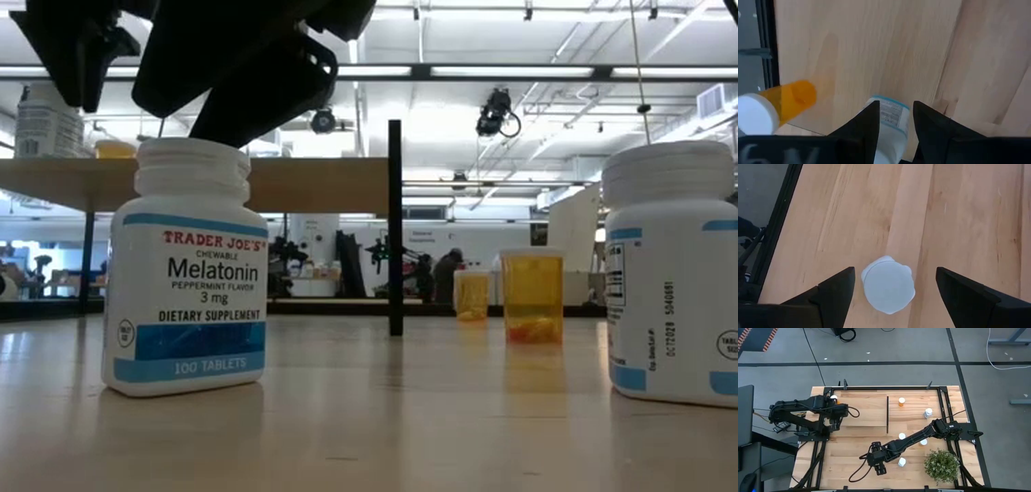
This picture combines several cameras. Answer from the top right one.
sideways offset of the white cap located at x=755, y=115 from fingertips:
left by 12.6 cm
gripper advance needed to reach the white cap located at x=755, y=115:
1.7 cm
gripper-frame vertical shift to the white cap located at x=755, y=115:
down by 1.6 cm
